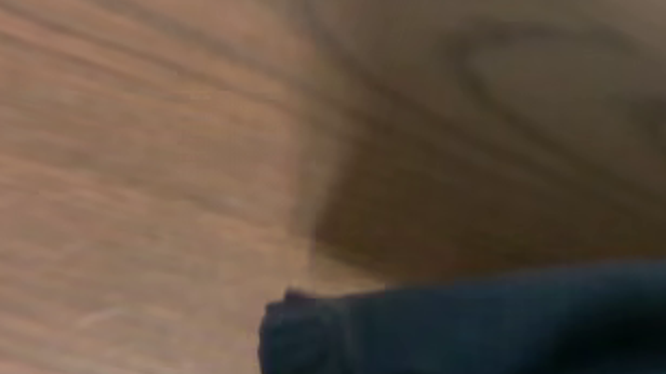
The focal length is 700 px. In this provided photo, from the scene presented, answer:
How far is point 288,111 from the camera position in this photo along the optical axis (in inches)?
13.47

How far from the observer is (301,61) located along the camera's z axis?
346 mm

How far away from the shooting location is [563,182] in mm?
347

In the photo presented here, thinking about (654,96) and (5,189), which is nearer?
(5,189)

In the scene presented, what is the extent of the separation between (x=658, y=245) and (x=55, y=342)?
0.290 metres

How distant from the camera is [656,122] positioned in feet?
1.165

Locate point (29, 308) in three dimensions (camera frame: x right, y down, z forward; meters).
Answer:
(-0.126, 0.052, 0.322)

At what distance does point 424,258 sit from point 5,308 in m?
0.181

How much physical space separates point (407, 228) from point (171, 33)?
5.56 inches

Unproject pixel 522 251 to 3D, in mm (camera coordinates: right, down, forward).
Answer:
(95, 32, 340)

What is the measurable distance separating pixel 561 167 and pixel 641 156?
0.046 metres

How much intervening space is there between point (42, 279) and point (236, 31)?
0.139 m

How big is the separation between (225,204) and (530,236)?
0.483 feet

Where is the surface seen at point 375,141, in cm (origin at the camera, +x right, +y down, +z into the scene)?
(2.2, -2.2, 34.3)

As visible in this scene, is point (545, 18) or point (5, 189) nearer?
point (5, 189)

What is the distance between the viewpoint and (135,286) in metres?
0.326

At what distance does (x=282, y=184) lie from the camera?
0.337m

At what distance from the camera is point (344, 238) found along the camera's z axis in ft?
1.101

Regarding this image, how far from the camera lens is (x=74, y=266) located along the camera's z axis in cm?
32.6

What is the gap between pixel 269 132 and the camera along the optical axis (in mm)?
340

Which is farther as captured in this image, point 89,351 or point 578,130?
point 578,130
